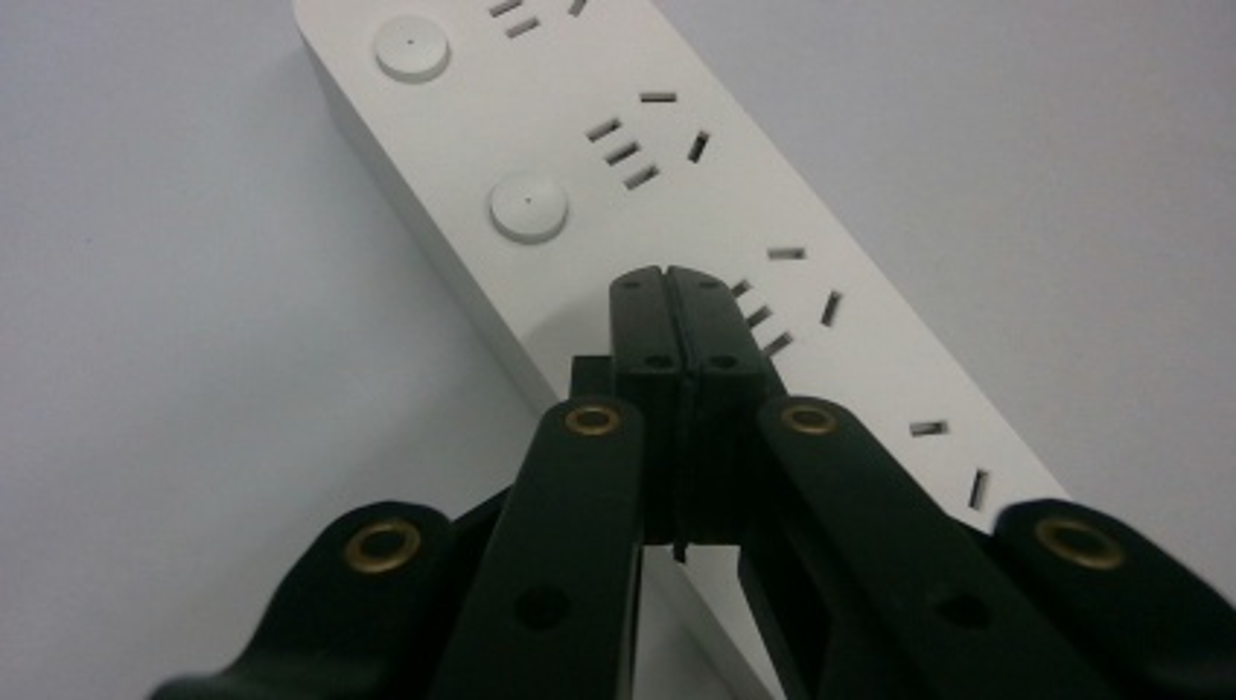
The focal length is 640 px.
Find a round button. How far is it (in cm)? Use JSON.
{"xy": [529, 205], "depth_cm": 12.1}
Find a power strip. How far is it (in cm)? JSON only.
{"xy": [613, 161], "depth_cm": 12.9}
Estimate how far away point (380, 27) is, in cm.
13.0
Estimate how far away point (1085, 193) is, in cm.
17.7
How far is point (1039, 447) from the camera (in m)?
0.152
